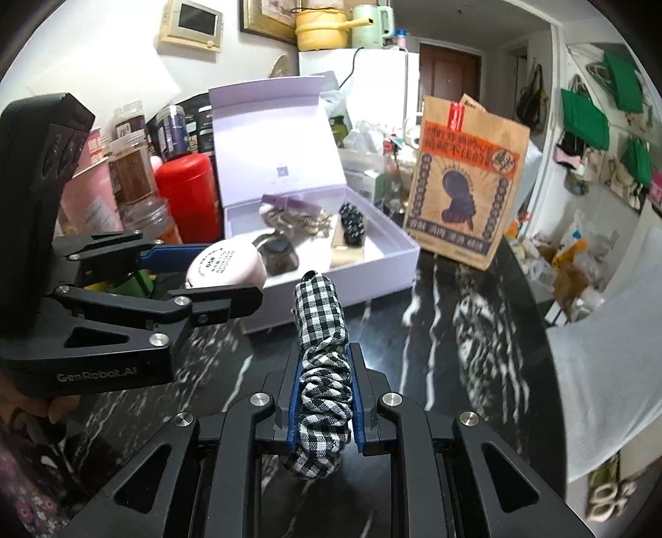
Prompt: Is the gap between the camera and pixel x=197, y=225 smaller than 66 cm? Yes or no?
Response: Yes

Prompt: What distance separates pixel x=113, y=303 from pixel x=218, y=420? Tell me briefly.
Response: roughly 6.3 cm

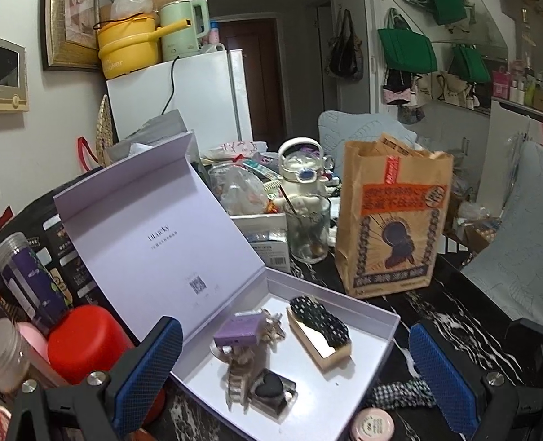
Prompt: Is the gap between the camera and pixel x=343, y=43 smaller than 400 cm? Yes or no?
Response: Yes

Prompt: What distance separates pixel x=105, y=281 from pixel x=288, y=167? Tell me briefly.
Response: roughly 40.4 cm

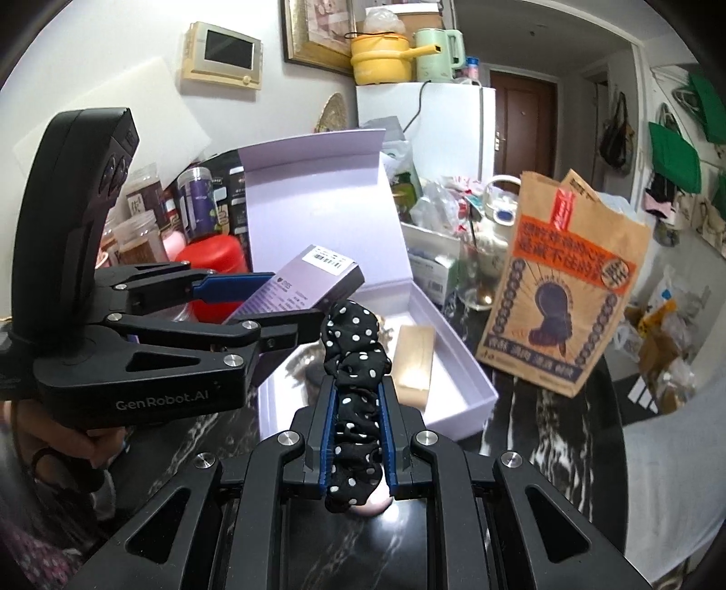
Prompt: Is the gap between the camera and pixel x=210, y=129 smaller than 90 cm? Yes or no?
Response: Yes

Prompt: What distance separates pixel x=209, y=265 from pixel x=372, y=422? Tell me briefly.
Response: roughly 29.5 cm

